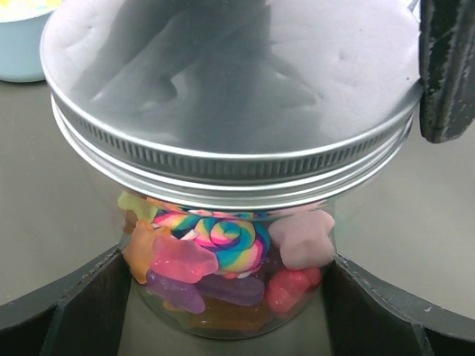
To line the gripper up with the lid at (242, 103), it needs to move 0.3 centimeters right.
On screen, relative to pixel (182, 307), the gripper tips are higher.
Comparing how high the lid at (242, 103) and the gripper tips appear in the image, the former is higher.
